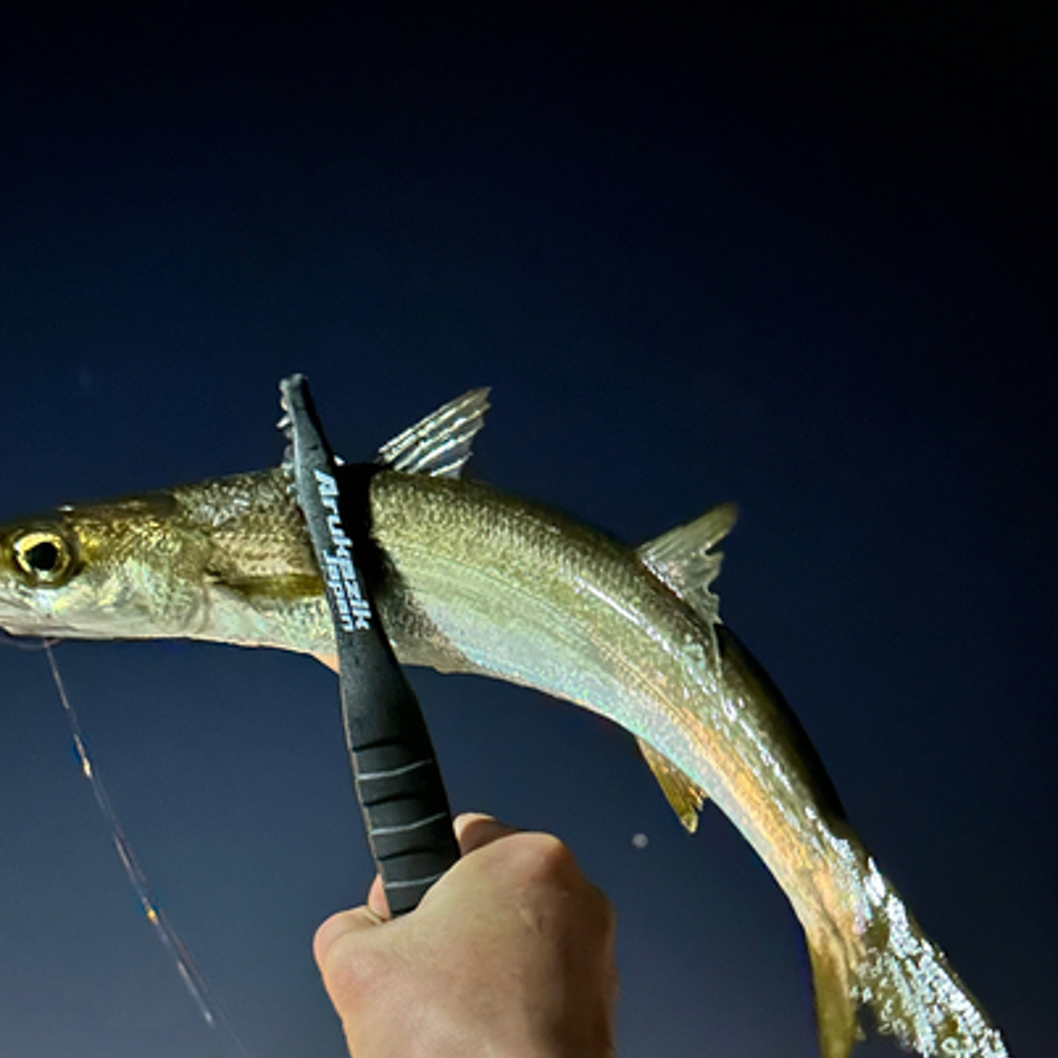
**If I drew a straight line from the black handle @ [372, 677] to the fish @ [519, 635], how long would it be? Use a full sentence.**
The distance of the black handle @ [372, 677] from the fish @ [519, 635] is about 2.3 inches.

**Please tell me the depth of the spot at [572, 675] as seen from the camera. Use a full sentence.**
From where the picture was taken, the spot at [572, 675] is about 16.1 inches away.

**i need the depth for the black handle
Use a full sentence.**
The camera is separated from the black handle by 14.3 inches.

**Let me know the depth of the fish. Use a full sentence.**
The z-distance from the camera to the fish is 15.9 inches.

**What is the depth value of the spot at [585, 667]? Use a full sentence.**
Judging by eye, the spot at [585, 667] is 16.1 inches from the camera.

**How far back from the lens is the spot at [430, 822]? Use a full sentence.**
From the viewpoint of this photo, the spot at [430, 822] is 13.9 inches away.

